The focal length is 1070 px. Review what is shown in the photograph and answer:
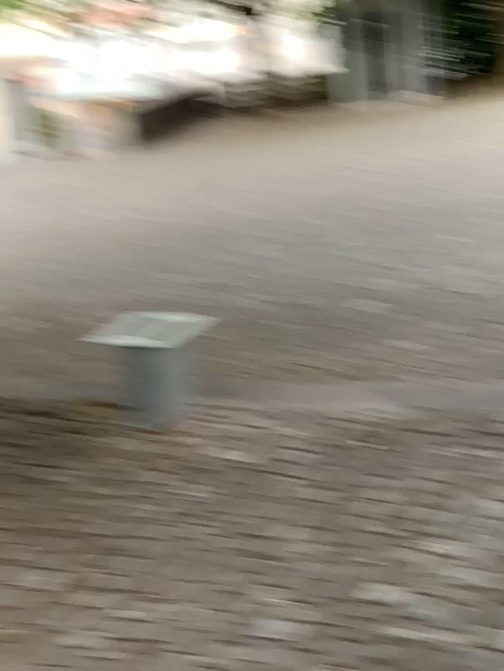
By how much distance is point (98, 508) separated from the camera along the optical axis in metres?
3.63

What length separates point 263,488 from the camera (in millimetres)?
3601

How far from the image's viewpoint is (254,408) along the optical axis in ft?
14.4

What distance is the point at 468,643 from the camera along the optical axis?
8.28 feet

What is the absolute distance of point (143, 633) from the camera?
279cm

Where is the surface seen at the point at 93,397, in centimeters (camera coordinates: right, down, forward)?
(-69, 28, 466)

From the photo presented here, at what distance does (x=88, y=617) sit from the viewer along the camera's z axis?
2.91 m

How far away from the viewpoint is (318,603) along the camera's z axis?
2.81 meters

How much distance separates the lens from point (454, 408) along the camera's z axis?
4.07 meters

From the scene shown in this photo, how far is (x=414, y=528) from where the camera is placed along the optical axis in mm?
3158
